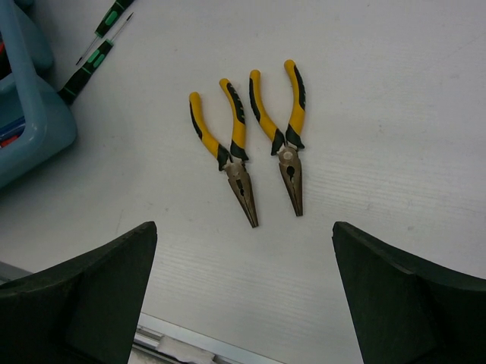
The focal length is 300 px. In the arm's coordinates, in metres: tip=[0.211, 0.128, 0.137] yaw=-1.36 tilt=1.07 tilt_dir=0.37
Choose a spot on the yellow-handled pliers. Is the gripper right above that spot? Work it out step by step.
Yellow-handled pliers: pixel (231, 161)
Spot straight below the gripper: (287, 238)
Offset right in the picture ≈ -0.053 m
Offset up in the picture ≈ 0.080 m
Picture right, in the arm's axes = (cos(yaw), sin(yaw)) = (cos(-1.36), sin(-1.36)) = (0.209, -0.978)
Picture up, in the arm's axes = (-sin(yaw), cos(yaw)) = (0.978, 0.209)
Move = offset right × picture right + offset up × picture up = -0.053 × (0.209, -0.978) + 0.080 × (0.978, 0.209) = (0.067, 0.069) m
Goal = tip + move = (0.211, 0.128) + (0.067, 0.069) = (0.278, 0.197) m
Distance to move = √(0.067² + 0.069²) = 0.096 m
Lined up (within 0.02 m)? 0.096 ≥ 0.02, so no
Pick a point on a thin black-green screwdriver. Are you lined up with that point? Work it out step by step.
Thin black-green screwdriver: pixel (81, 76)
Spot straight below the gripper: (287, 238)
Offset right in the picture ≈ -0.257 m
Offset up in the picture ≈ 0.210 m
Picture right, in the arm's axes = (cos(yaw), sin(yaw)) = (cos(-1.36), sin(-1.36)) = (0.209, -0.978)
Picture up, in the arm's axes = (-sin(yaw), cos(yaw)) = (0.978, 0.209)
Move = offset right × picture right + offset up × picture up = -0.257 × (0.209, -0.978) + 0.210 × (0.978, 0.209) = (0.152, 0.295) m
Goal = tip + move = (0.211, 0.128) + (0.152, 0.295) = (0.363, 0.423) m
Distance to move = √(0.152² + 0.295²) = 0.332 m
Lined up (within 0.02 m)? 0.332 ≥ 0.02, so no
